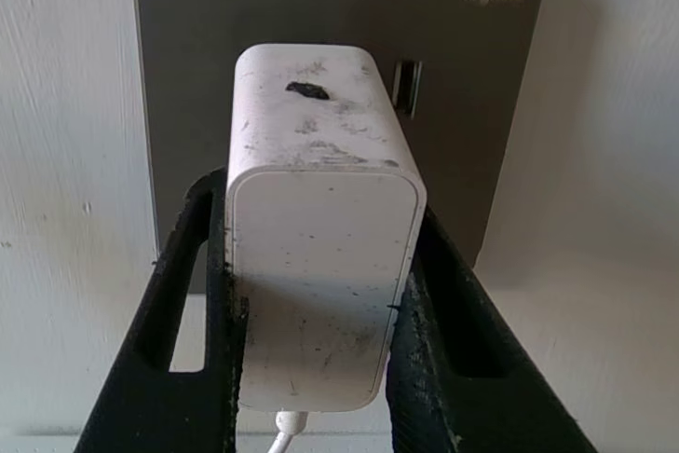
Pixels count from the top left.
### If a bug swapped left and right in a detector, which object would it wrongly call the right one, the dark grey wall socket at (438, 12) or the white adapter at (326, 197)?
the white adapter

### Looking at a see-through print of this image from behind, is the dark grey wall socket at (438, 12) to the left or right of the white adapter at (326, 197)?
left

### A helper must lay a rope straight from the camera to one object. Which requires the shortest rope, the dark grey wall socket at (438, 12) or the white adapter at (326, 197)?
the white adapter

